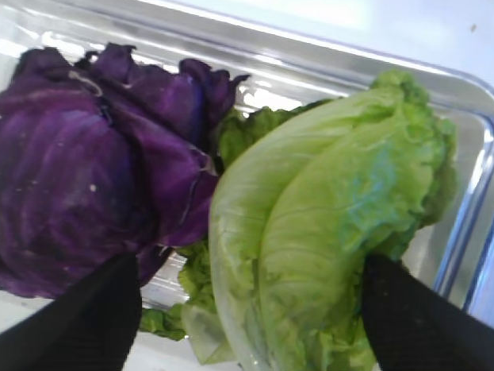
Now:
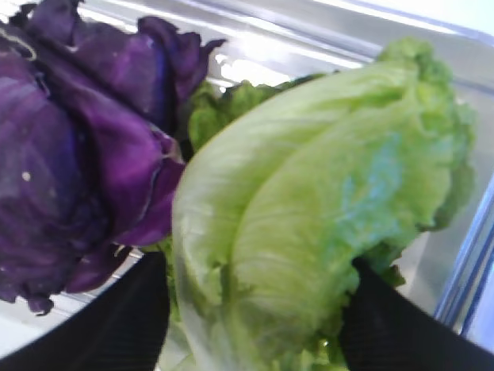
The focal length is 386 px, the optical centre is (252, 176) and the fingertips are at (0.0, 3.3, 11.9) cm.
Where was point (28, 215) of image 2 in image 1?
[92, 221]
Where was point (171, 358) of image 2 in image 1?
[206, 349]
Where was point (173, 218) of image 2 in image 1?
[210, 220]
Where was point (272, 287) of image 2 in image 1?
[296, 272]
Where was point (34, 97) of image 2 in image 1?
[99, 125]
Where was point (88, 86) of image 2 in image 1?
[141, 115]
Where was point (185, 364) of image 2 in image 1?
[219, 352]
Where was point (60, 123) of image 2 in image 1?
[119, 145]
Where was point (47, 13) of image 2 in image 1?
[107, 59]
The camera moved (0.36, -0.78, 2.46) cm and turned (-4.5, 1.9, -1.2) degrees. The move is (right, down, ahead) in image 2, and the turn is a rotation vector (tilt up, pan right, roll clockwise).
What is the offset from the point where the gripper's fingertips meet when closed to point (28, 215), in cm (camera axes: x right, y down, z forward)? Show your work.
Same point in image 1: (92, 221)
Lens distortion: small
Without the rotation = (92, 221) rotated by (4.5, -1.9, 1.2) degrees = (77, 187)
Disparity in x = 77 - 28 = 49 px
Pixels from centre = 77 - 252 = -175 px
Depth = (focal length * move right - pixels from centre * move ahead) / disparity = (386 * 0.36 - (-175) * 2.46) / 49 = (138.96 - (-430.5)) / 49 = 569.46 / 49 = 11.6 cm
Right of the camera = (x - centre x) * depth / focal length = (28 - 252) * 11.6 / 386 = -6.7 cm
Down from the camera = (y - centre y) * depth / focal length = (215 - 176) * 11.6 / 386 = 1.2 cm
From the fingertips = (right, down, depth) - fingertips = (-6.7, 1.2, 11.6) - (0.0, 3.3, 11.9) = (-6.7, -2.1, -0.3) cm
Would closing now pinch that exact spot? no
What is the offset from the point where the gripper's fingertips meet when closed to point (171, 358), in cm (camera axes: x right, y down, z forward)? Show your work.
Same point in image 1: (206, 349)
Lens distortion: small
Without the rotation = (206, 349) rotated by (4.5, -1.9, 1.2) degrees = (191, 313)
Disparity in y = 313 - 358 = -45 px
Pixels from centre = 313 - 176 = 137 px
Depth = (focal length * move down - pixels from centre * move ahead) / disparity = (386 * (-0.78) - 137 * 2.46) / (-45) = (-301.08 - 337.02) / (-45) = -638.1 / (-45) = 14.2 cm
Right of the camera = (x - centre x) * depth / focal length = (171 - 252) * 14.2 / 386 = -3.0 cm
Down from the camera = (y - centre y) * depth / focal length = (358 - 176) * 14.2 / 386 = 6.7 cm
From the fingertips = (right, down, depth) - fingertips = (-3.0, 6.7, 14.2) - (0.0, 3.3, 11.9) = (-3.0, 3.4, 2.3) cm
Would closing now pinch that exact spot? no
